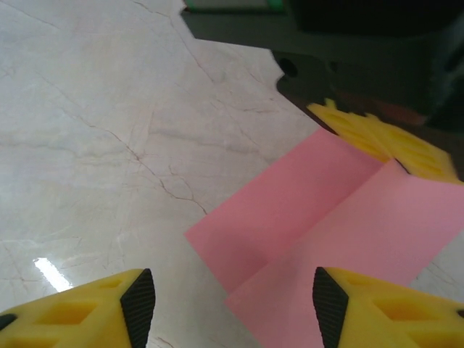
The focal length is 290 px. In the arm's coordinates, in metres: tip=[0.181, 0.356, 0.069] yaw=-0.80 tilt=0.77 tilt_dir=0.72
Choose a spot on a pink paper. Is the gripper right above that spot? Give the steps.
Pink paper: pixel (258, 224)
Going straight down, the gripper lands at: (227, 276)
Gap right in the image ≈ 0.017 m
Gap up in the image ≈ 0.026 m
Image right, in the arm's axes = (cos(yaw), sin(yaw)) = (cos(-0.80), sin(-0.80)) = (0.697, -0.717)
Image up, in the arm's axes = (-sin(yaw), cos(yaw)) = (0.717, 0.697)
Move = gap right × image right + gap up × image up = 0.017 × (0.697, -0.717) + 0.026 × (0.717, 0.697) = (0.030, 0.006) m
New position = tip + move = (0.181, 0.356) + (0.030, 0.006) = (0.211, 0.362) m
Length of the move = √(0.030² + 0.006²) = 0.031 m
Lined up (within 0.02 m)? 0.031 ≥ 0.02, so no
